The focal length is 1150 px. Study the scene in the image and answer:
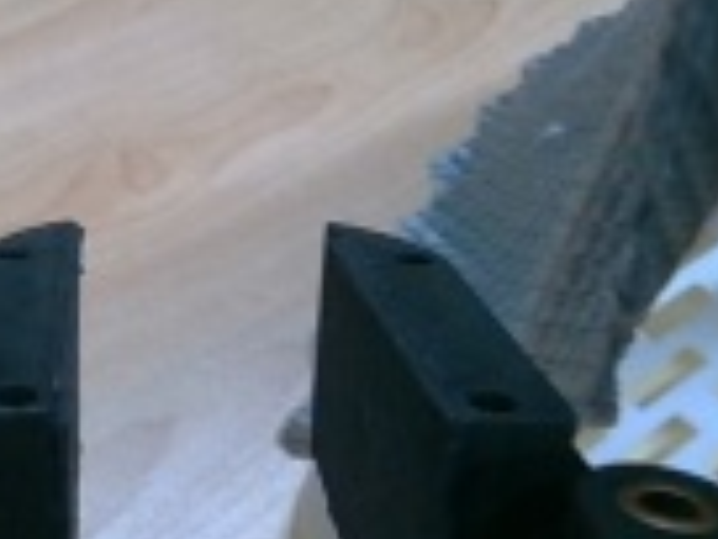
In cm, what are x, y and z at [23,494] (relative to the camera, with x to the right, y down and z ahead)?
(-2.2, 1.5, 7.3)

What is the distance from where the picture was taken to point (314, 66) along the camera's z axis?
0.292 metres

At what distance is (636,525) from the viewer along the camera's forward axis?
0.072 meters

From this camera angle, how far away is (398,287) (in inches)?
3.72

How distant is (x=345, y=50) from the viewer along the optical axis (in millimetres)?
299

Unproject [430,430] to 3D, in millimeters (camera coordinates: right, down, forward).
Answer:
(4, 11, 78)

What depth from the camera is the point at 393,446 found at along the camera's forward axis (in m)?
0.085

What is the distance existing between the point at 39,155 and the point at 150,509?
0.299 ft

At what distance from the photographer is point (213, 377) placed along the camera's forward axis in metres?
0.220

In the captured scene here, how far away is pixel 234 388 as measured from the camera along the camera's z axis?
0.720ft

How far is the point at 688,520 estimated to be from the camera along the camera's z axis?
0.241 feet

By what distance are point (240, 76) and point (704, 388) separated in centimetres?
12.5

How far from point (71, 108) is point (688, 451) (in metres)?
0.146

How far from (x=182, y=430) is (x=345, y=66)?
12.1 cm

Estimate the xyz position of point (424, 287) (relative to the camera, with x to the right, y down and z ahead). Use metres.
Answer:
(0.005, 0.001, 0.095)

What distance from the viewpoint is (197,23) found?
292 mm
